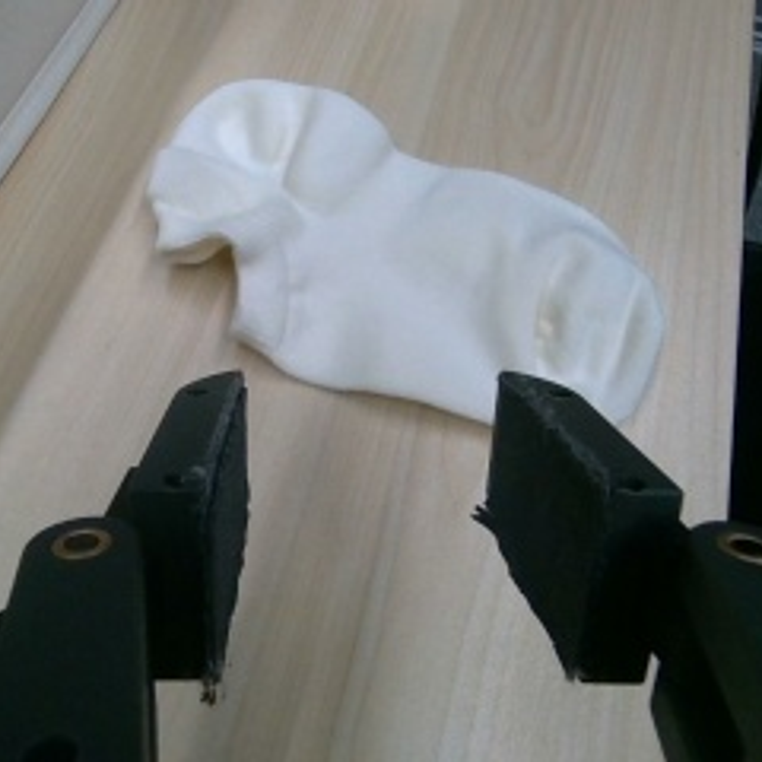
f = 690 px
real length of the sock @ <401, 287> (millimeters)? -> ~153 millimeters.
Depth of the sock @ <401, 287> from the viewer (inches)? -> ~7.8 inches.
